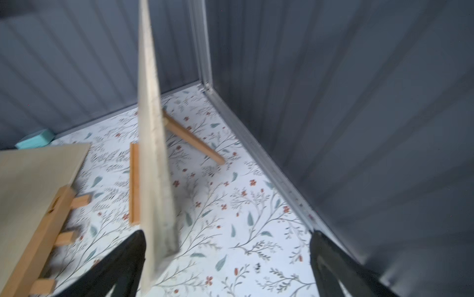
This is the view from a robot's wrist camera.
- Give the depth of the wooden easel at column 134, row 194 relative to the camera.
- 35.8 cm
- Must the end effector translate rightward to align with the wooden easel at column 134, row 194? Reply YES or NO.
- NO
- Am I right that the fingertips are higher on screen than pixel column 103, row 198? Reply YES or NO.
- NO
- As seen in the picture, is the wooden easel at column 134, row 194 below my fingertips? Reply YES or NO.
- NO
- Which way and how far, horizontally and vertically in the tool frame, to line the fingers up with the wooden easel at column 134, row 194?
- left by 20.8 cm; down by 15.9 cm
